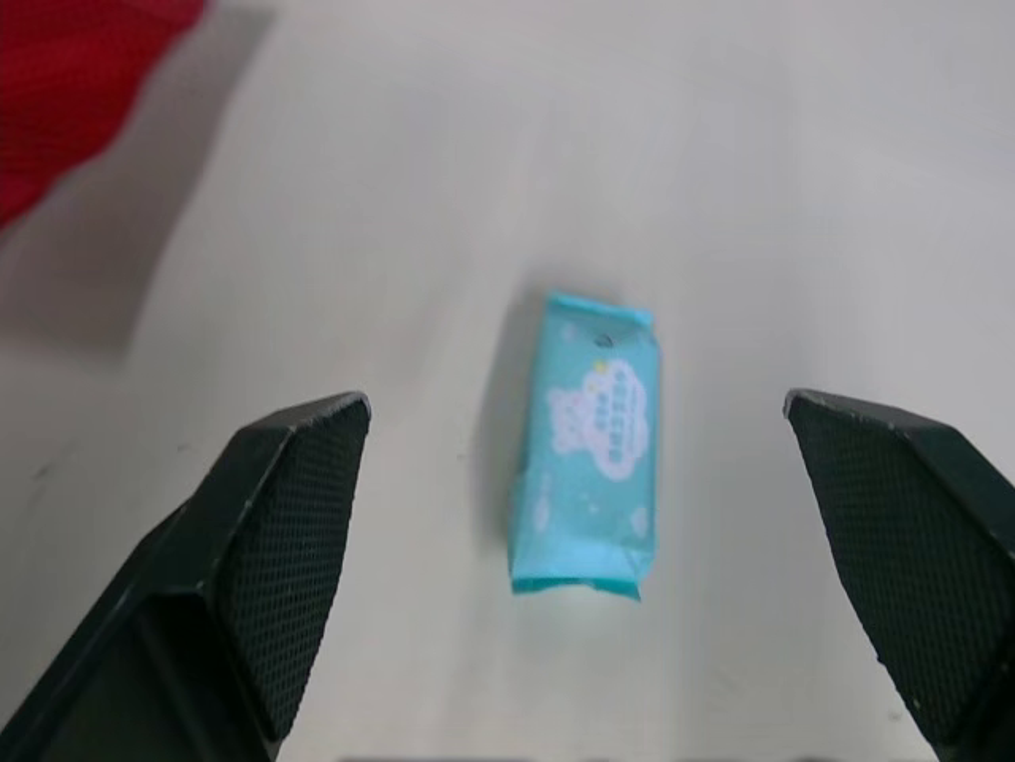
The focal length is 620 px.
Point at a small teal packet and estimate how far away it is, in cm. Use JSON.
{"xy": [582, 523], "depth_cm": 19.8}
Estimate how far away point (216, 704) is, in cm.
6.0
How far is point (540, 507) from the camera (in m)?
0.198
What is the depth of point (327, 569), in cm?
8.1
